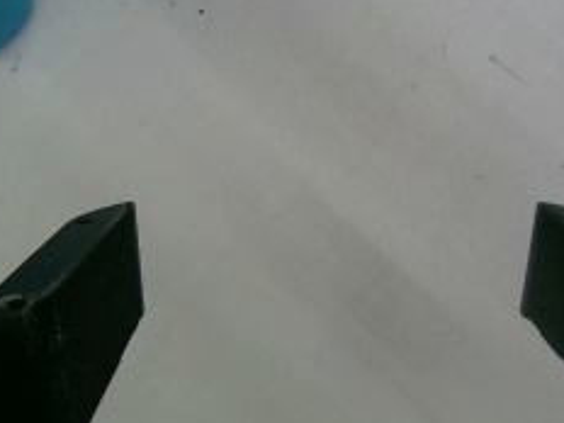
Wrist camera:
(1) The spot at pixel column 412, row 280 closer than the spot at pixel column 3, row 166? (yes/no)
Solution: Yes
(2) Going by depth from the camera, is the spot at pixel column 120, row 416 the nearer one relative to the spot at pixel column 86, row 292? (yes/no)
Solution: No
(3) Between the spot at pixel column 79, row 103 and the spot at pixel column 536, row 161, which is at greater depth?
Solution: The spot at pixel column 79, row 103
(4) What's the distance from my viewpoint to the spot at pixel column 480, row 402? A rough figure will do.
Solution: 0.18 m
